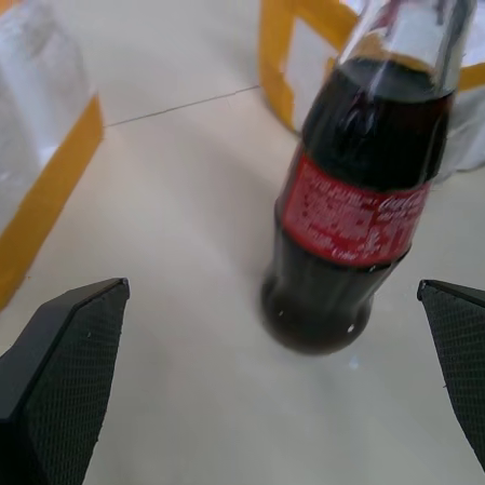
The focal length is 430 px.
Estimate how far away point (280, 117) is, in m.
0.334
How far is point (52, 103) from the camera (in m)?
0.245
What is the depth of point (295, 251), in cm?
16.4
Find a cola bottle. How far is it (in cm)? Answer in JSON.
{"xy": [373, 135], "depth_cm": 12.7}
